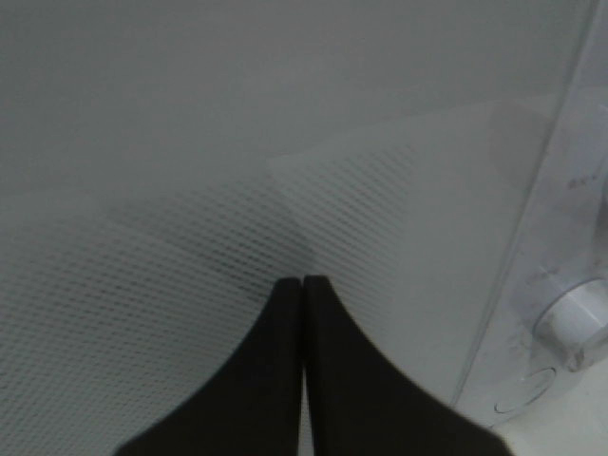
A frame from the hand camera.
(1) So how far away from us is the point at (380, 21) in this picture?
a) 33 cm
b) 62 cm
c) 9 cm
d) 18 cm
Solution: c
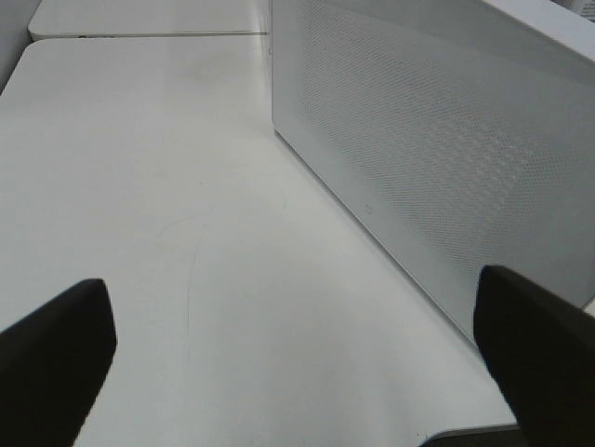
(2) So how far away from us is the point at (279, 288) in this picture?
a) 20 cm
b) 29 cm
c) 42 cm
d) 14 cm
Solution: c
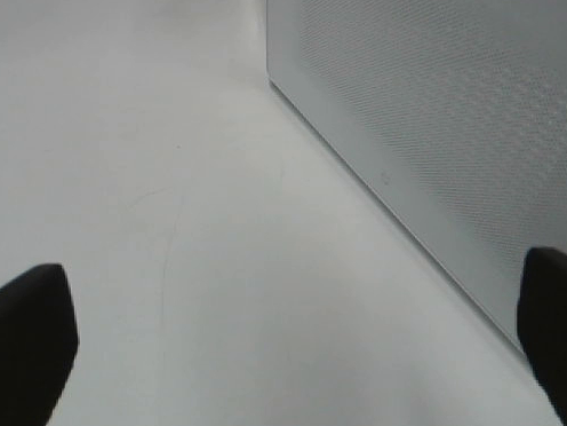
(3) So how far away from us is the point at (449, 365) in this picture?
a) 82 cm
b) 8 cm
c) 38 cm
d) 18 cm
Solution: c
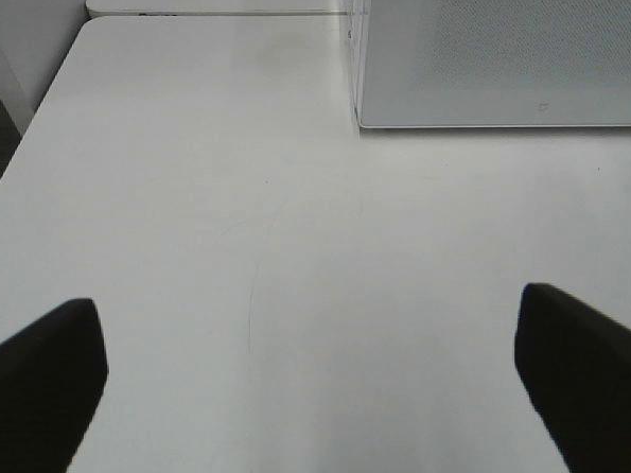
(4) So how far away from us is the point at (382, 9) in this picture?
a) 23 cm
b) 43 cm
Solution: b
